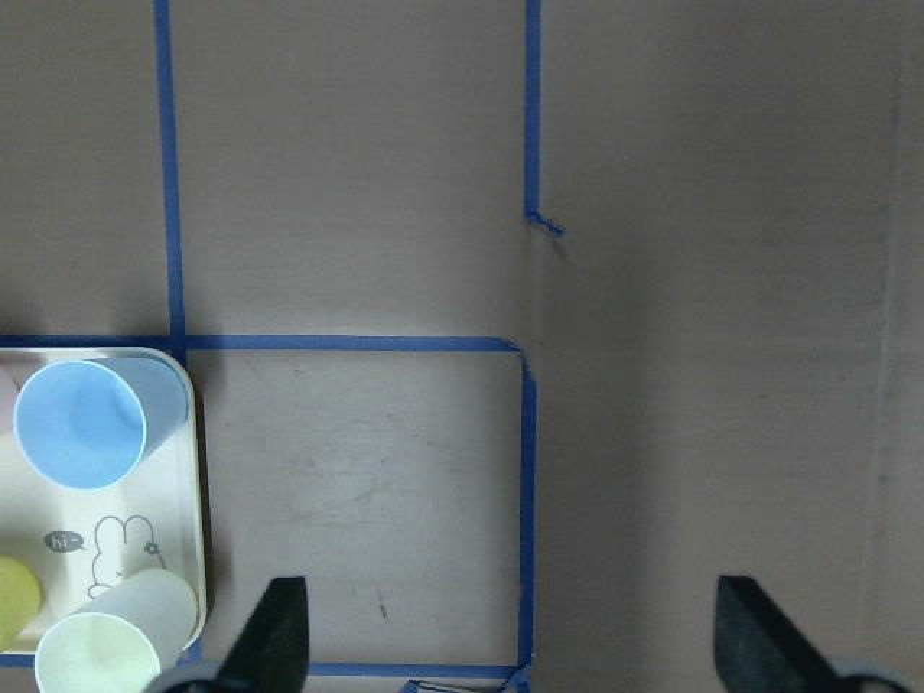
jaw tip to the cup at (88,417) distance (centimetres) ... 38
